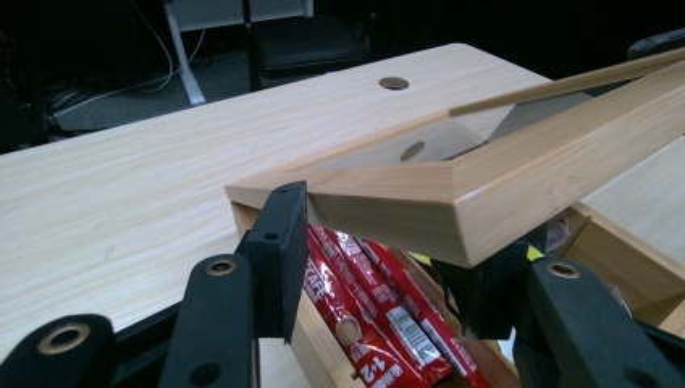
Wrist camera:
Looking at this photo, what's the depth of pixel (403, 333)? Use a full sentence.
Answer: The depth at pixel (403, 333) is 19.5cm.
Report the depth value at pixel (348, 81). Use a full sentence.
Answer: The z-distance from the camera to pixel (348, 81) is 57.8cm.
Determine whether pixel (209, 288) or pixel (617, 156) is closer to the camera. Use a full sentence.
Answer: Comparing how far pixel (209, 288) and pixel (617, 156) are from the camera, the nearer is pixel (209, 288).
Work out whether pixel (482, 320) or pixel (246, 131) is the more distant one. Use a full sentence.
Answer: For pixel (482, 320) versus pixel (246, 131), the deeper object is pixel (246, 131).
